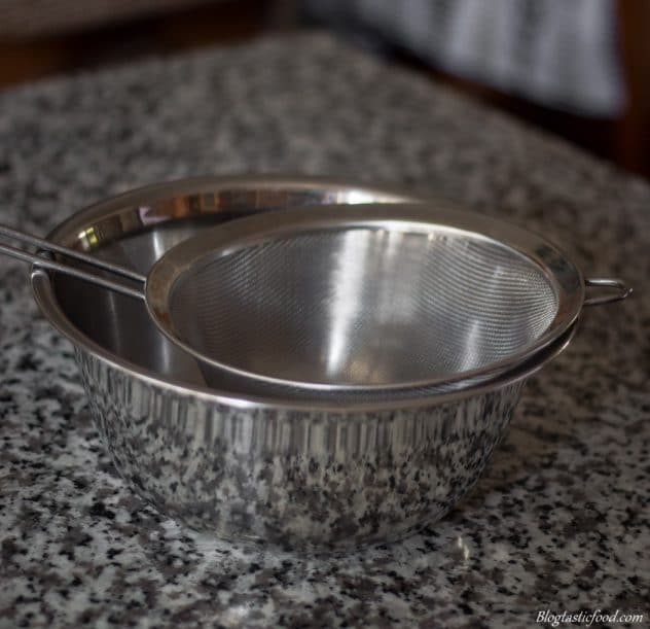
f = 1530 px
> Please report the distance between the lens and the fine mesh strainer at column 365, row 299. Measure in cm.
75.1 cm.
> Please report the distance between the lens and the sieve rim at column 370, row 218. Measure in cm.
73.2 cm.
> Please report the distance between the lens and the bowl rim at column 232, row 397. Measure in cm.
57.9 cm.
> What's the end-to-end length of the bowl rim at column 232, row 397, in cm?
21.8 cm.
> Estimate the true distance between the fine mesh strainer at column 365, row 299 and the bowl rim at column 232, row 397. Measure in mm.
Somewhere around 185 mm.
